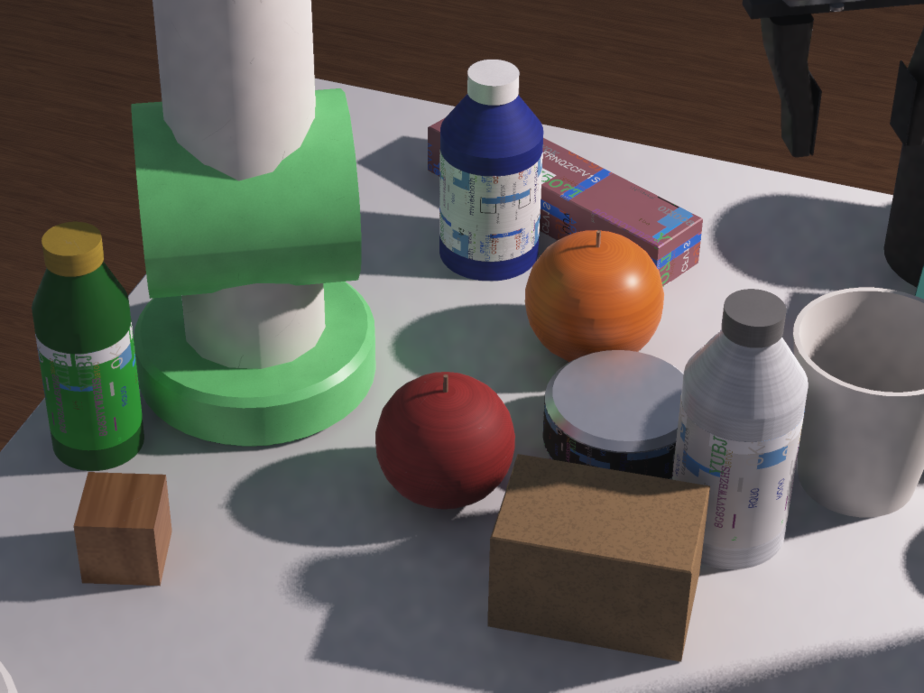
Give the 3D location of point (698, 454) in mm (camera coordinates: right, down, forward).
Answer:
(118, 54, 994)

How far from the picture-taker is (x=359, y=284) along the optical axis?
1.218 meters

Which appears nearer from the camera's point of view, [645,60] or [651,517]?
[651,517]

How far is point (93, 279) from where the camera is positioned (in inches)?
40.21

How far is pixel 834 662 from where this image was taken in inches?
38.64

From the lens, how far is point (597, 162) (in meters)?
1.326

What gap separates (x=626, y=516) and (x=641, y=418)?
0.110m

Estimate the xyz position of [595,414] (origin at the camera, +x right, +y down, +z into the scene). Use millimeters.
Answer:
(71, 36, 1072)

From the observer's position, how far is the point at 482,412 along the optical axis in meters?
1.029

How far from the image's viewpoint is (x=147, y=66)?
9.330 feet

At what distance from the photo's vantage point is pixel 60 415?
1.064 m

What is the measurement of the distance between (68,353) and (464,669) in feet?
0.861

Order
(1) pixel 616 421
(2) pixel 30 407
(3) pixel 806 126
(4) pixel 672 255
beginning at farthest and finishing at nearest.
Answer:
(2) pixel 30 407 > (4) pixel 672 255 > (1) pixel 616 421 > (3) pixel 806 126

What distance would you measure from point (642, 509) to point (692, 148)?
1.769m

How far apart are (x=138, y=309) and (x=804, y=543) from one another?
1.378 feet

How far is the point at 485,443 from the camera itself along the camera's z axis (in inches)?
40.38

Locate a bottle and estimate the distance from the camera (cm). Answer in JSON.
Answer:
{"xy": [490, 178], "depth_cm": 117.5}

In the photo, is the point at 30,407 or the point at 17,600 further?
the point at 30,407

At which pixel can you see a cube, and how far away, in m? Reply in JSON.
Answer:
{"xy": [123, 529], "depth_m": 0.993}
